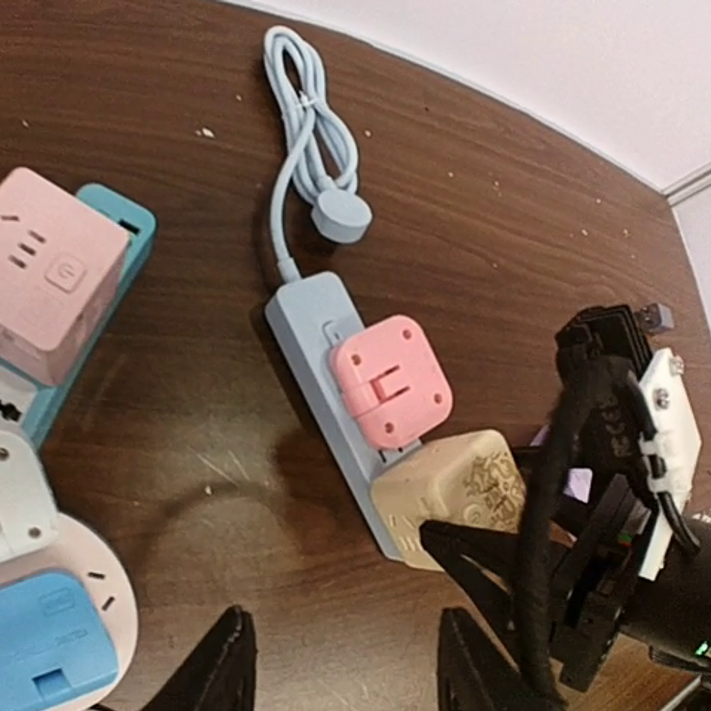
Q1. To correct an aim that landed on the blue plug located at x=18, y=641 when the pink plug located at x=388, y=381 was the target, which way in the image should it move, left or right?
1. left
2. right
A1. 2. right

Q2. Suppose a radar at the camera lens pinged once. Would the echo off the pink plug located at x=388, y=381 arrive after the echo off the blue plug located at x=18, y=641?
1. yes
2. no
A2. 1. yes

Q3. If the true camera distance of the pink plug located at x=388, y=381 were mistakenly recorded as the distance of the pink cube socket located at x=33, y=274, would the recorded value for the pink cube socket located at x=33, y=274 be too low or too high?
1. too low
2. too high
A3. 2. too high

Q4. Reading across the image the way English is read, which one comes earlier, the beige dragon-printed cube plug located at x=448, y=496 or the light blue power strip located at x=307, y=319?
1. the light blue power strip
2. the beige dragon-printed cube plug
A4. 1. the light blue power strip

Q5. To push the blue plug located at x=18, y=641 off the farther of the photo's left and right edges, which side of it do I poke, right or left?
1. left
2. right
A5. 1. left

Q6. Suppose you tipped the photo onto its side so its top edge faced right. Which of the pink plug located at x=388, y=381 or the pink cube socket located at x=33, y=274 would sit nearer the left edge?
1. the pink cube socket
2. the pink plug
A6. 2. the pink plug

